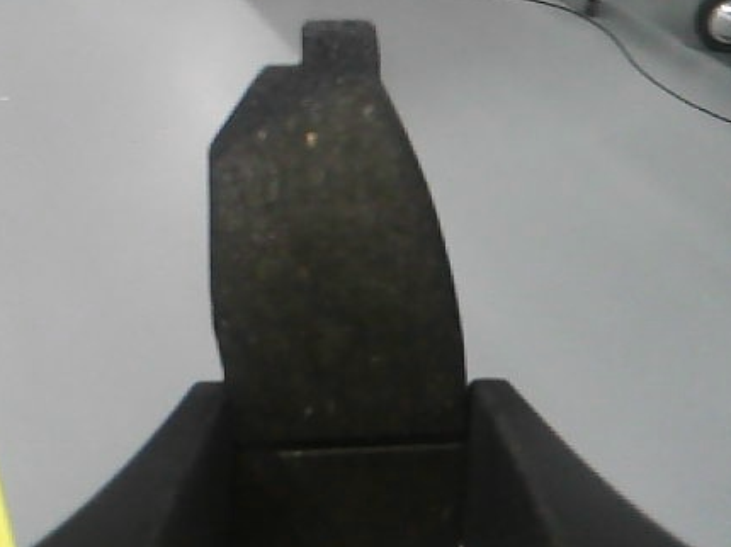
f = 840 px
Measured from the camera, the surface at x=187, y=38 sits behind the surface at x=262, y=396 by 2.17 metres.
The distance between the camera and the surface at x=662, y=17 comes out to 2.53 metres.
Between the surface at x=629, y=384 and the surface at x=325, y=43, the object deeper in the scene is the surface at x=629, y=384.
